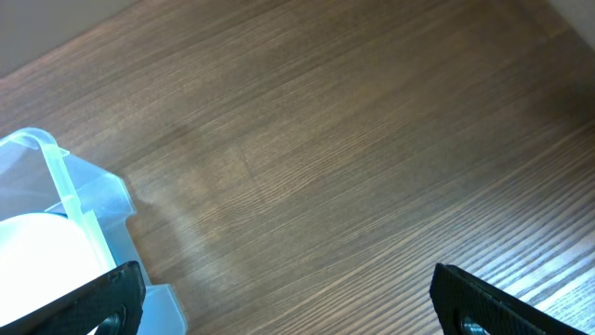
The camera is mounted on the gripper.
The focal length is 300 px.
Am I to the right of the container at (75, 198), meaning I should slide left? Write 1 for yes and 0 for no.
=> 1
Teleop check — nudging the hand 0.3 metres forward, would it still be short of the container? Write 1 for yes and 0 for no.
=> 0
